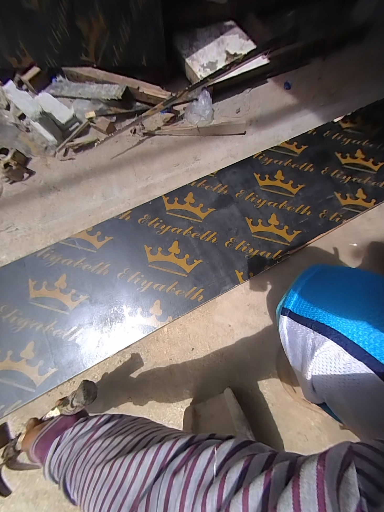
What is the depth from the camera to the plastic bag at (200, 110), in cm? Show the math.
Edge pixels: (202, 89), (202, 126)
Physical size parallel to the image plane ≈ 15.8 cm
Apparent size = 126 − 89 = 37 px
Focal length ≈ 180 px
Depth = focal length × physical size / apparent size = 180 × 15.8 / 37 = 76.9 cm
